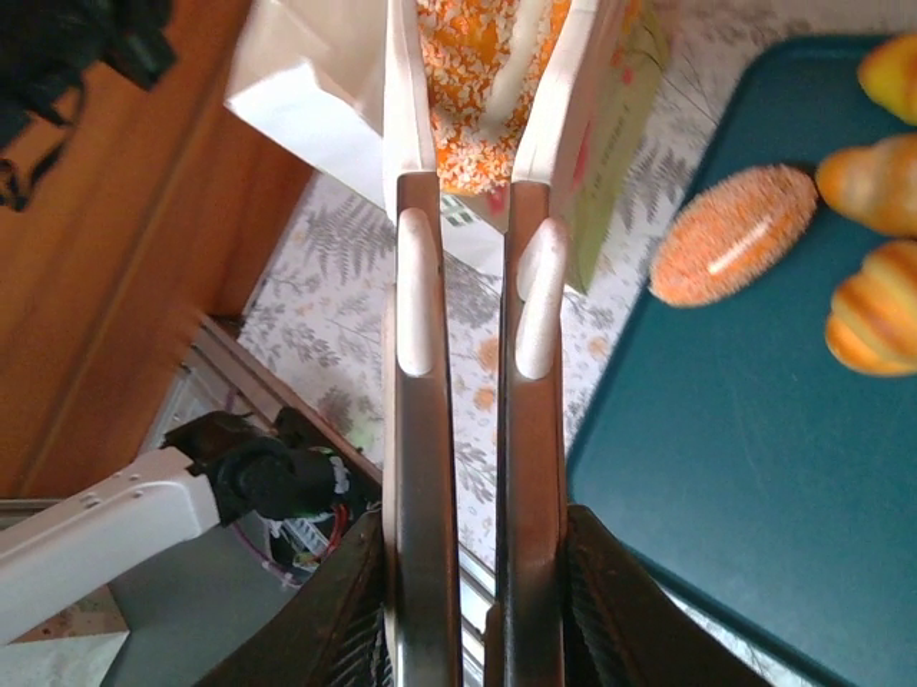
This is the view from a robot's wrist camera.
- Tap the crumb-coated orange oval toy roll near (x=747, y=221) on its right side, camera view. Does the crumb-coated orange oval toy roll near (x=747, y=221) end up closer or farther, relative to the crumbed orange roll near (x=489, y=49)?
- closer
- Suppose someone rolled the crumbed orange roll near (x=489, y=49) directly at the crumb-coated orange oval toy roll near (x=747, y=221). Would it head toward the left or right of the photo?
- right
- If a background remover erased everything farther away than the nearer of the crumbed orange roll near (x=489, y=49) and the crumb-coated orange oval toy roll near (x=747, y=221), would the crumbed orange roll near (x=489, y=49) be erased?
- no
